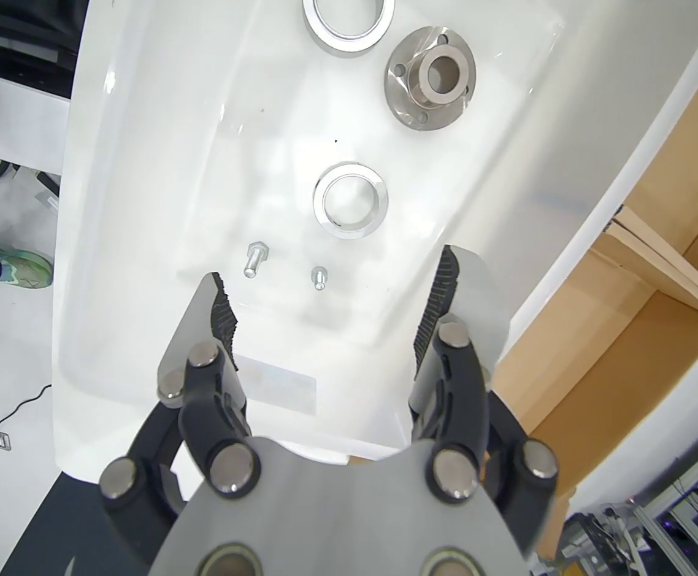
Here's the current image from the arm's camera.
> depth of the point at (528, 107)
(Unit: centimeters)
18.5 centimetres
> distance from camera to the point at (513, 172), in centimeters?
20.4 centimetres
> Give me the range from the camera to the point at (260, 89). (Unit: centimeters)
16.4 centimetres
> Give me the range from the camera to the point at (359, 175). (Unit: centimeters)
18.4 centimetres
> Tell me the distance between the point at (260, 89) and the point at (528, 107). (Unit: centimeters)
17.3 centimetres
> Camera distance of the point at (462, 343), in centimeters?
8.5 centimetres
